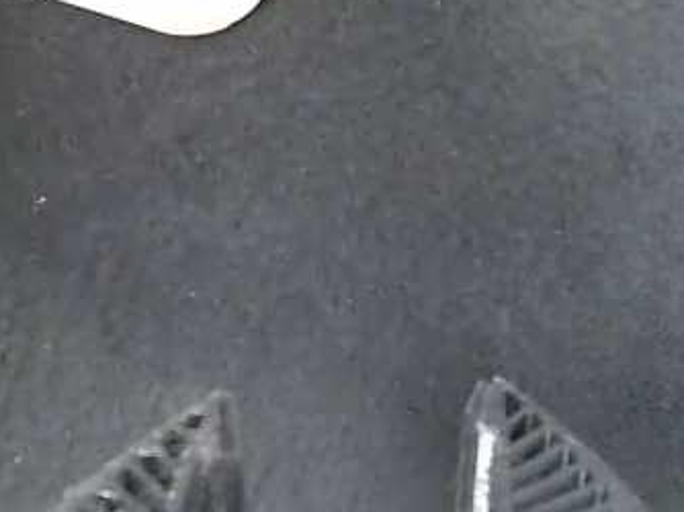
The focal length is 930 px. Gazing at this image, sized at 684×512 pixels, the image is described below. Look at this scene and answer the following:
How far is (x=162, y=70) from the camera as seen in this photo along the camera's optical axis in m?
0.196

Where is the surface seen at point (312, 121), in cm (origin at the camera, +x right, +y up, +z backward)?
(-0.6, 2.8, -19.5)

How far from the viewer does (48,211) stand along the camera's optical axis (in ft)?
0.619

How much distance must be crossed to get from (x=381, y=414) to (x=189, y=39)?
0.290ft

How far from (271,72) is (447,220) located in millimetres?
48

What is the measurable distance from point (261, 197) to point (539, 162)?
0.058 meters

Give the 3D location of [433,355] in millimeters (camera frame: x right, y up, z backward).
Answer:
(18, -20, -186)

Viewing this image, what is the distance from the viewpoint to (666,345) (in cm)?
18.9

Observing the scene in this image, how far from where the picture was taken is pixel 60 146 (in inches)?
7.54

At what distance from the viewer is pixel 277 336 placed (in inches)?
7.28

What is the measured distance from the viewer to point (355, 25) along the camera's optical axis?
20.1 cm

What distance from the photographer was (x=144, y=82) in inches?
7.70

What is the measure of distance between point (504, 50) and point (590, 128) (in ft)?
0.080

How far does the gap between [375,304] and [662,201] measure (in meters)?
0.063

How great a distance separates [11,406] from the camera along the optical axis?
180mm

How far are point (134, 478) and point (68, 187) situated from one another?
0.098 m

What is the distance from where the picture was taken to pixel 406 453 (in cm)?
18.1

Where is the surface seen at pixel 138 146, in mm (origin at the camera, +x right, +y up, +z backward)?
(-42, 23, -192)
